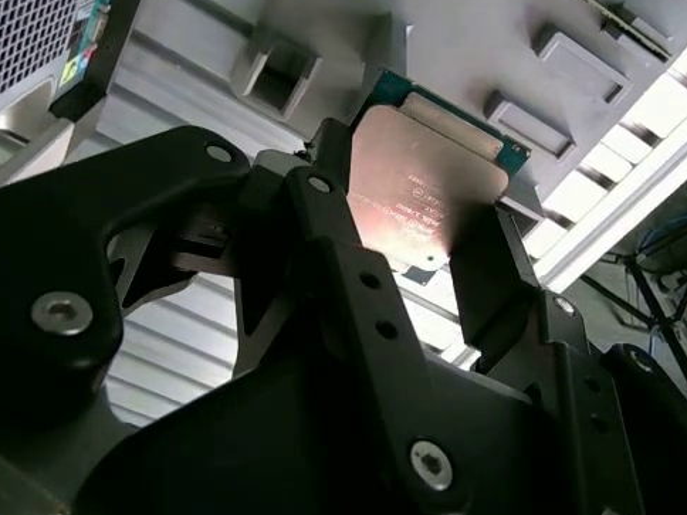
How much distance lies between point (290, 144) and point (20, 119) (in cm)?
15.3

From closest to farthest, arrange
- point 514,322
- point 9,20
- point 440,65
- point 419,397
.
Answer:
point 419,397, point 514,322, point 9,20, point 440,65

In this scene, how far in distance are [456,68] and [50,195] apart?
0.932ft

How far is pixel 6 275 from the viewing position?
66 millimetres

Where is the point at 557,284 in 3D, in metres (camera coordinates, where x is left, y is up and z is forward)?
(-0.163, -0.021, 0.425)

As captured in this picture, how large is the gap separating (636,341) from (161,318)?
4.968 ft

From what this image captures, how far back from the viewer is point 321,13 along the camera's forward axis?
31.0cm

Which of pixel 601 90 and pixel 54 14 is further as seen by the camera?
pixel 601 90

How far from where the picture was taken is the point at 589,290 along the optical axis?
60.09 inches

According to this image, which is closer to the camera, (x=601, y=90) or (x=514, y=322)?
(x=514, y=322)

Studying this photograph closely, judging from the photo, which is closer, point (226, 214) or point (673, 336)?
point (226, 214)

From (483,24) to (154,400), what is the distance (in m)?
0.445

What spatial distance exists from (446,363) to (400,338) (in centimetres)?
1.5

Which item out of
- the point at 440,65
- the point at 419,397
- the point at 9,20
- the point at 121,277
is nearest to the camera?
the point at 419,397

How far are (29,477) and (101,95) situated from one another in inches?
12.74

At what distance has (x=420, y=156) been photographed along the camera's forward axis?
13.9 centimetres

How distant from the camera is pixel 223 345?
0.495 metres

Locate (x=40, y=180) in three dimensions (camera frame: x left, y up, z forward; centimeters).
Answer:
(4.3, 1.1, 8.1)

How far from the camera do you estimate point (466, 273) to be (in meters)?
0.146

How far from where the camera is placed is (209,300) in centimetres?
46.3

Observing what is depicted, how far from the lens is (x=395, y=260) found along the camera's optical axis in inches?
6.22

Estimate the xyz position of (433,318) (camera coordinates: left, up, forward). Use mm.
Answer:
(-73, -49, 458)

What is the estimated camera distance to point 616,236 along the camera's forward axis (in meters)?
0.394
